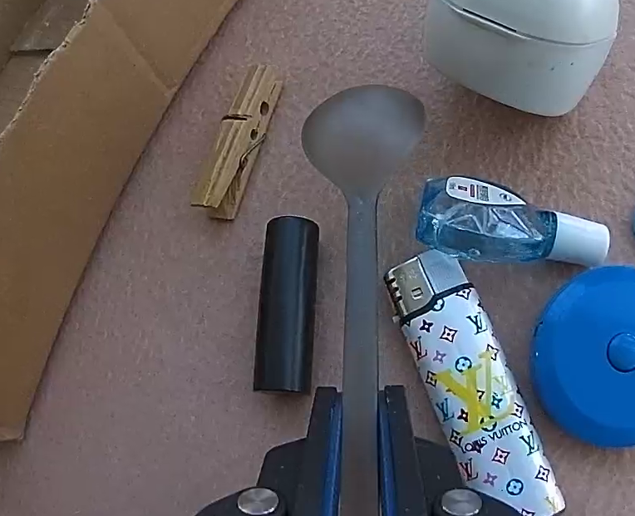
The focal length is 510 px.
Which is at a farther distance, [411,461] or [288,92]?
[288,92]

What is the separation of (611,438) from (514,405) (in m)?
0.028

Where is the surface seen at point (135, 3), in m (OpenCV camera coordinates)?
(-0.065, -0.089, 0.157)

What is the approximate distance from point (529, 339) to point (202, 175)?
0.116 meters

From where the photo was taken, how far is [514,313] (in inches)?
5.47

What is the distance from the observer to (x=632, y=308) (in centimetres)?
11.7

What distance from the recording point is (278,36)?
0.658 ft

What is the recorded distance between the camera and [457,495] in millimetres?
78

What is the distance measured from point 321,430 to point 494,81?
9.8 cm

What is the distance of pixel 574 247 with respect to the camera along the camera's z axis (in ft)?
0.423

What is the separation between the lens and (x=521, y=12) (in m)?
0.112

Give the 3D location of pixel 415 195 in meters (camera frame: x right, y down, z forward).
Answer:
(0.031, -0.020, 0.160)

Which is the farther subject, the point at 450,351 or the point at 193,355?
the point at 193,355

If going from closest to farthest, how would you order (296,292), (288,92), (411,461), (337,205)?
(411,461) < (296,292) < (337,205) < (288,92)

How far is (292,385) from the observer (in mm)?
137

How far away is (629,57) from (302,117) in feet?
0.413

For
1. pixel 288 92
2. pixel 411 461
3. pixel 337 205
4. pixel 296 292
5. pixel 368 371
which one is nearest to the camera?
pixel 411 461

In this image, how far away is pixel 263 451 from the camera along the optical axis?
14.5 centimetres

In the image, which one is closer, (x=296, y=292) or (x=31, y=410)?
(x=296, y=292)

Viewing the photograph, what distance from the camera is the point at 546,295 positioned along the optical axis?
0.138 m

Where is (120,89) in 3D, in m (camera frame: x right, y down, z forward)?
(-0.071, -0.060, 0.168)
